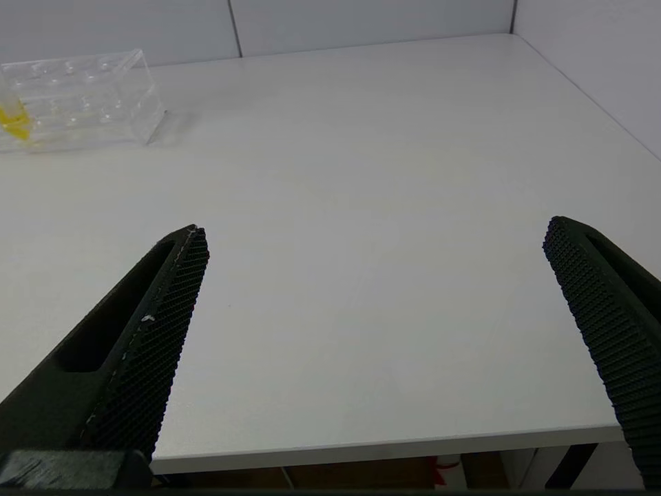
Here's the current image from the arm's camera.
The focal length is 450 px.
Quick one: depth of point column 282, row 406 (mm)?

~258 millimetres

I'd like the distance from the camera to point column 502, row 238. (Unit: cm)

~33.7 centimetres

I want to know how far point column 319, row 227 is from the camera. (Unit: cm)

~36.8 centimetres

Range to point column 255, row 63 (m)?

~0.665 metres

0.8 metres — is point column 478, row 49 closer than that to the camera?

yes

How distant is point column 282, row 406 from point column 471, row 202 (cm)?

~22.7 centimetres

